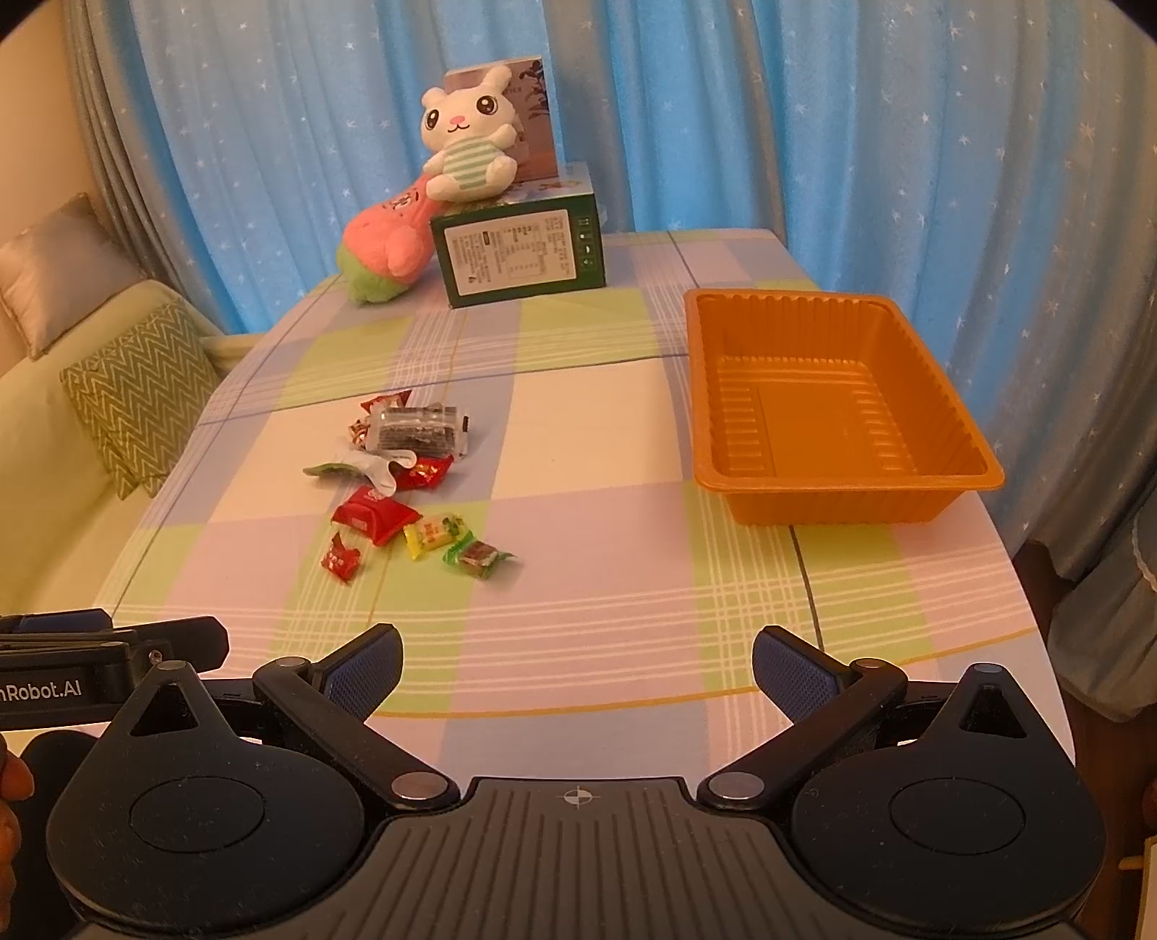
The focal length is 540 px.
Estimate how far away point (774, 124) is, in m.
0.645
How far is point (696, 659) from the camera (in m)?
0.306
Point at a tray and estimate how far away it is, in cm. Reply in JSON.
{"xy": [825, 413], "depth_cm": 44.2}
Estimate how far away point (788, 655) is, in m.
0.108
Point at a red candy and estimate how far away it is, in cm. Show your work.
Location: (367, 510)
Endpoints: (366, 535), (388, 496)
Size in pixels = sqrt((388 - 366)**2 + (535 - 496)**2) = 45 px
Actual size ~ 3.5 cm
Distance = focal length * actual size / size in pixels = 540 * 3.5 / 45 = 42.0 cm
